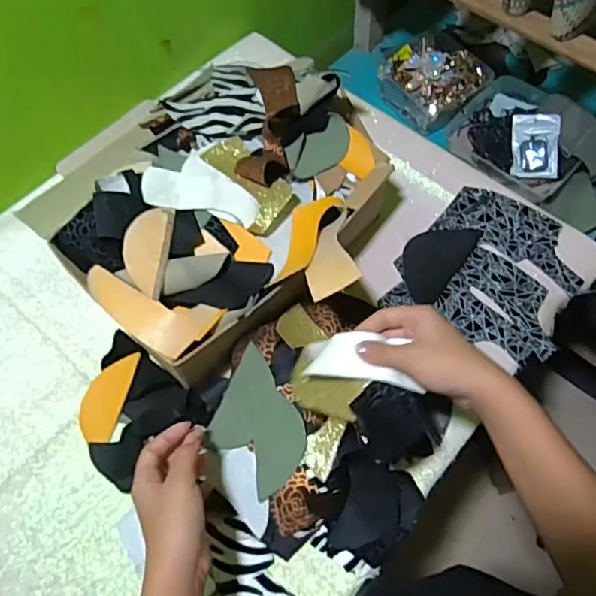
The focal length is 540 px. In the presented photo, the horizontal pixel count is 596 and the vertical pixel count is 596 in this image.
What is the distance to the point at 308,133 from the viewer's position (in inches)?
24.09

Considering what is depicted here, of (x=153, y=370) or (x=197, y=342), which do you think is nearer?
(x=197, y=342)

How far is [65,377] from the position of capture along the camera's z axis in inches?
24.20

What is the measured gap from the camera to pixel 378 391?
43.7 centimetres

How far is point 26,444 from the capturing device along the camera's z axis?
1.919 feet

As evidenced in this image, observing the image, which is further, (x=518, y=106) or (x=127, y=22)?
(x=518, y=106)

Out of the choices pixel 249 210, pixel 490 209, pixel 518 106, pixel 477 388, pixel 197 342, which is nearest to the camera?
pixel 477 388

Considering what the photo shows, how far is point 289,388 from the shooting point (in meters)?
0.56

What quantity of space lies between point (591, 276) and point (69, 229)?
0.58m

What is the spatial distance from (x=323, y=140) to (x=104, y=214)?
0.25 meters

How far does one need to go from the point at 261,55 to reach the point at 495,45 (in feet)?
1.62

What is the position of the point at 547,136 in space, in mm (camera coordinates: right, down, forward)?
(376, -243, 768)

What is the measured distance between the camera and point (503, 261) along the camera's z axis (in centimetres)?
64.0

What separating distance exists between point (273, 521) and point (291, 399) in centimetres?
11.3

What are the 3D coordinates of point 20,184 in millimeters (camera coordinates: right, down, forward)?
(-345, -143, 693)

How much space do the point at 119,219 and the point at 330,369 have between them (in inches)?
9.50

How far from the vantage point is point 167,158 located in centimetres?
57.9

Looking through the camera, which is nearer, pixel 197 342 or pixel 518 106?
pixel 197 342

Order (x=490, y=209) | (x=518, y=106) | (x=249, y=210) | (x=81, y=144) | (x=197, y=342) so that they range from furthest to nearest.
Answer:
(x=518, y=106)
(x=81, y=144)
(x=490, y=209)
(x=249, y=210)
(x=197, y=342)

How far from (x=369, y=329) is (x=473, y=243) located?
253mm

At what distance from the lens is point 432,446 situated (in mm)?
569

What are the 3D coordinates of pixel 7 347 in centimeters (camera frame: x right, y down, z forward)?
(-32.3, 5.3, 63.8)

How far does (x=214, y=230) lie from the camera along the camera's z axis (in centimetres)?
55.6
